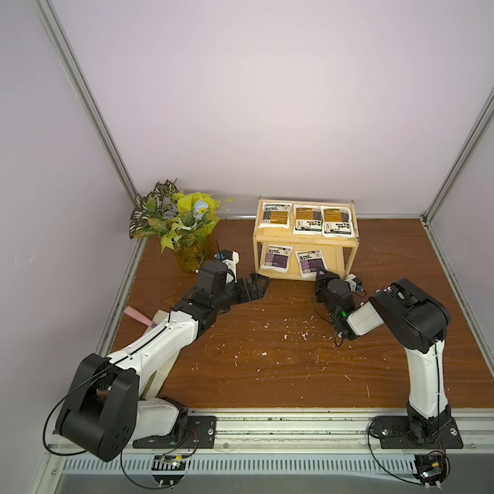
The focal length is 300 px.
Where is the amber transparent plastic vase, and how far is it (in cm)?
(192, 252), 107.9 cm
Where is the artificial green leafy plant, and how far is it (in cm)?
(171, 215), 100.7 cm
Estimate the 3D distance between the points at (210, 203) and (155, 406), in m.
0.567
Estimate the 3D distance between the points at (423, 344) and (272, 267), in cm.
57.8
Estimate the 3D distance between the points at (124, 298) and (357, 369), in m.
0.791
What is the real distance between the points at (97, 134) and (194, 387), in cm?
83.5
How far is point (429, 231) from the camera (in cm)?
125.1
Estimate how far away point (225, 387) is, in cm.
83.0
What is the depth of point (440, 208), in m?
1.197
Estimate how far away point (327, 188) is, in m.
1.153
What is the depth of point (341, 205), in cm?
97.5
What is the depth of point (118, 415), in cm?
41.5
